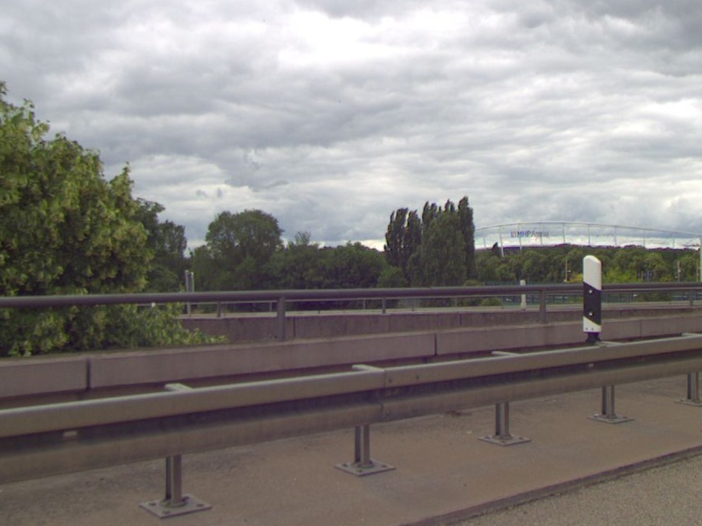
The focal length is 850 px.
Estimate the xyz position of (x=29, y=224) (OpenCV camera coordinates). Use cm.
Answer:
(-313, -36, 813)

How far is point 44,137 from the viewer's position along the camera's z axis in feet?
30.1

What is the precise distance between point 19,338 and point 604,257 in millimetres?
5176

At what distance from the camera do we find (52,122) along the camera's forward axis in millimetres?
8641

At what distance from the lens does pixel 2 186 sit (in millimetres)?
8393

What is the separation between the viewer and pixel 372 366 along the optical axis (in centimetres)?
669

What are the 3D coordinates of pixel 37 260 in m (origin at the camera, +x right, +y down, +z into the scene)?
(-3.04, -0.02, 8.08)

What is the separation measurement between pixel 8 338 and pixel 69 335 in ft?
2.83

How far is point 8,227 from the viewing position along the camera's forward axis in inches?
315

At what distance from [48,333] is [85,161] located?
6.19 ft

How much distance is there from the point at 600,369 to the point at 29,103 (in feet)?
19.9

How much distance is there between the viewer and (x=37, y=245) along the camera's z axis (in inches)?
333

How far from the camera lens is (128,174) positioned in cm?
870

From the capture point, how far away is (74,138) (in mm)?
9082

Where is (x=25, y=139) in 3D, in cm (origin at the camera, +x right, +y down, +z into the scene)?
(-363, -133, 928)

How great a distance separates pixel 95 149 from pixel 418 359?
165 inches

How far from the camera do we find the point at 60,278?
8413mm
